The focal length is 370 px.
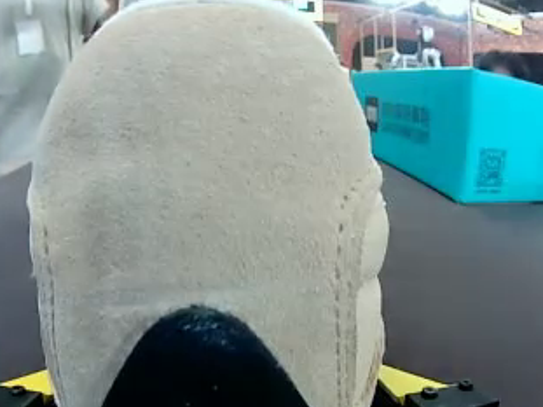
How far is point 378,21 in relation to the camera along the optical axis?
5468 millimetres

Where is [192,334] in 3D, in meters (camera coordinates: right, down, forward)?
(-0.012, 0.020, 0.054)

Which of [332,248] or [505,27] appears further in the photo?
[505,27]

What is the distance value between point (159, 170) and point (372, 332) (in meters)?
0.052

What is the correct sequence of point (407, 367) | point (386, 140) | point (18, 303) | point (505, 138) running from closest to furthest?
point (407, 367), point (18, 303), point (505, 138), point (386, 140)

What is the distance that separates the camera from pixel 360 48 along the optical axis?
5.713m

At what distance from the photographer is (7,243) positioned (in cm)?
25.3

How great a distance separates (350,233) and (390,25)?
642.5 cm

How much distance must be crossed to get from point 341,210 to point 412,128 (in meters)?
0.432

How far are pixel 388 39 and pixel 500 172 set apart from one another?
6.031 m

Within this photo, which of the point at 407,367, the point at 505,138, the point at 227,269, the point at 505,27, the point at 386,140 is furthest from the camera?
the point at 505,27

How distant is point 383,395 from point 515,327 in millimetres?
129

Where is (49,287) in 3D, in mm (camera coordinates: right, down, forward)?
(-40, 15, 56)

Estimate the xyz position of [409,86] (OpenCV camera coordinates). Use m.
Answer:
(0.183, -0.154, 0.444)

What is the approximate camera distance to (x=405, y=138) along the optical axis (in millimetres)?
467

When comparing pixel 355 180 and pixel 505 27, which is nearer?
pixel 355 180

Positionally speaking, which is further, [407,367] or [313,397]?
[407,367]

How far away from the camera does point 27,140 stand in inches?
30.89

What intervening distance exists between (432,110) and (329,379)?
40.4cm

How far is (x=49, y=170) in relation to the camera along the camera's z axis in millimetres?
57

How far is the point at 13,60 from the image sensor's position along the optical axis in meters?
0.707

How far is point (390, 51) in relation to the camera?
5432 millimetres

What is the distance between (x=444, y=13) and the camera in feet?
16.470
